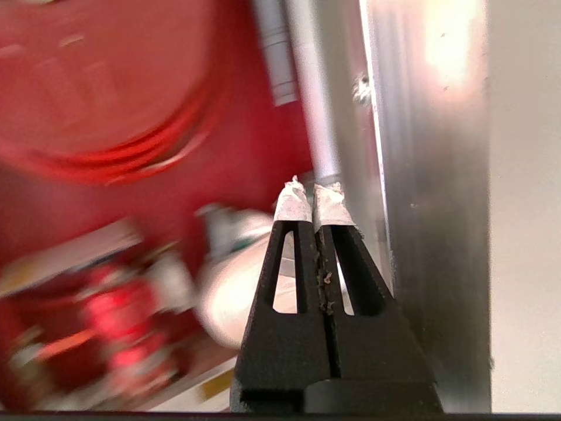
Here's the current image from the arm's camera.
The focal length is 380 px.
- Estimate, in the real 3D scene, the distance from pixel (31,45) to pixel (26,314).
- 40.8 cm
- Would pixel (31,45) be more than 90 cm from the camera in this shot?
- Nope
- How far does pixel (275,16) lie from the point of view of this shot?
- 64.9 cm
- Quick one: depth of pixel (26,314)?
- 60.2 cm
